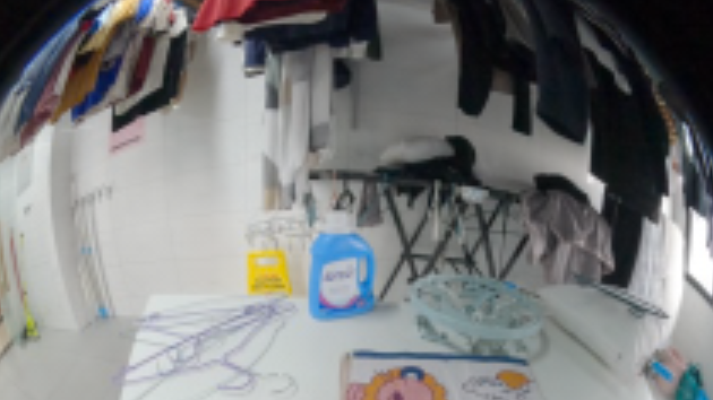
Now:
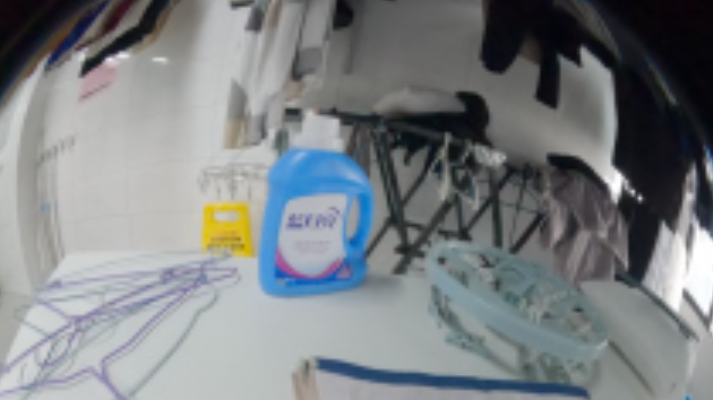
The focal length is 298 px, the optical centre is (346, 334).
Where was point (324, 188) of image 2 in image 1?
[343, 256]
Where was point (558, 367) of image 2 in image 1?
[501, 348]
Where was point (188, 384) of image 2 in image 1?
[280, 363]
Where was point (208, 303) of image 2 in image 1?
[281, 325]
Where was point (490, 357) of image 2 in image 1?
[450, 344]
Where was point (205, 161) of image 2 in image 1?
[242, 213]
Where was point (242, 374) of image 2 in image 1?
[308, 358]
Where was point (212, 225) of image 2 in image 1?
[255, 269]
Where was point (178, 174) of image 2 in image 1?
[218, 225]
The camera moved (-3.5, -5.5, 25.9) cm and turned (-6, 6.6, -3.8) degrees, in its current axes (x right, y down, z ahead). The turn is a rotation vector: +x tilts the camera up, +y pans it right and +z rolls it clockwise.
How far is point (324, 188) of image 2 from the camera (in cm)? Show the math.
In image 1: (343, 256)
Lens distortion: too large to triangulate
Depth by eye ≈ 31.2 cm
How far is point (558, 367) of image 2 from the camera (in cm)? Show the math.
In image 1: (501, 348)
Lens distortion: too large to triangulate
Depth by eye ≈ 32.0 cm
